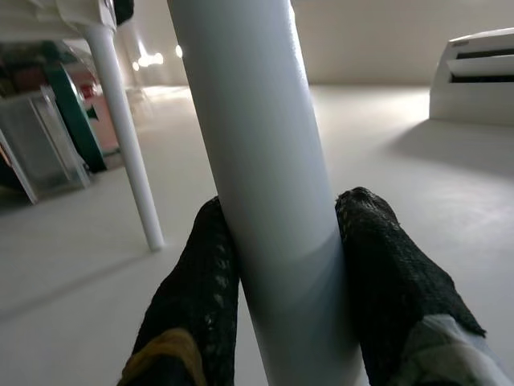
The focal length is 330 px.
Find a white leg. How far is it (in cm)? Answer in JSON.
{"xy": [243, 62], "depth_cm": 6.3}
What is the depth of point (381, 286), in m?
0.061
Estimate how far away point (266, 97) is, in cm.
6.5
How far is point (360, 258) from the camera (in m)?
0.068
